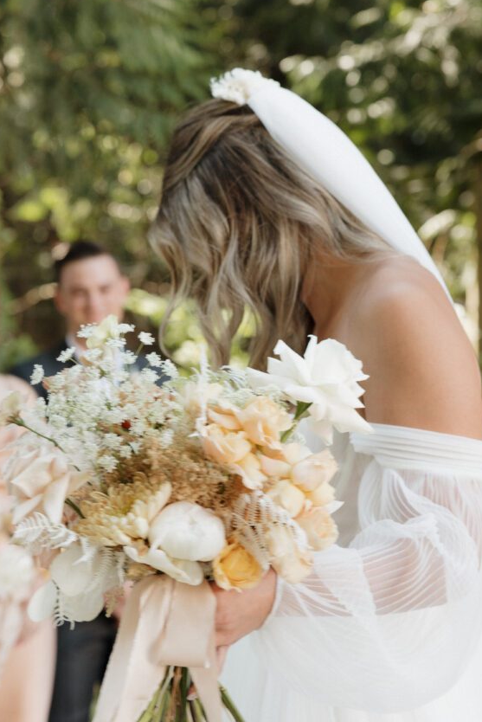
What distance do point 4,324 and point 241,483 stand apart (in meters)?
4.34

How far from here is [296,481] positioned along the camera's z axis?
4.67 ft

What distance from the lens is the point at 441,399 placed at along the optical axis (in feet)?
5.97

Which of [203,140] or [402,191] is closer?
[203,140]

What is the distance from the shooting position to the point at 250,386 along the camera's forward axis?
152 centimetres

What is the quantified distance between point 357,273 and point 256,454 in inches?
30.2

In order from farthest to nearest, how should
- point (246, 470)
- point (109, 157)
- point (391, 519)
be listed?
point (109, 157) > point (391, 519) > point (246, 470)

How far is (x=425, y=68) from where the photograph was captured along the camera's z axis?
660 cm

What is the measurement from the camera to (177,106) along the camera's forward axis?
6.36 meters

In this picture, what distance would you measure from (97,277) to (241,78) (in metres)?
1.82

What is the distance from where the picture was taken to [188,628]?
1.46m

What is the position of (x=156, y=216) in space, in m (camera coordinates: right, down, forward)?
(-0.21, -0.35, 2.28)

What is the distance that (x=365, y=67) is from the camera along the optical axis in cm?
666

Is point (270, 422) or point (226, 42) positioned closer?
point (270, 422)

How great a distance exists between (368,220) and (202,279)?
1.39 ft

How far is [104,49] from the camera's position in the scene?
5901 mm

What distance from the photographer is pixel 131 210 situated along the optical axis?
25.7 feet

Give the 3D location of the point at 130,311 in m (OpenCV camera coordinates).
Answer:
(-0.94, -0.42, 7.85)

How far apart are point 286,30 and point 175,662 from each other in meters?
7.16

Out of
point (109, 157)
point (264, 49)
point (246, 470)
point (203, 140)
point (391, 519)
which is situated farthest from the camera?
point (264, 49)

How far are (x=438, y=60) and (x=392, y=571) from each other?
18.1 ft

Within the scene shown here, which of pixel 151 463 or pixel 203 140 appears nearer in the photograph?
pixel 151 463

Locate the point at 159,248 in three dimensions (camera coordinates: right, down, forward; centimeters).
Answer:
(-20, -27, 223)
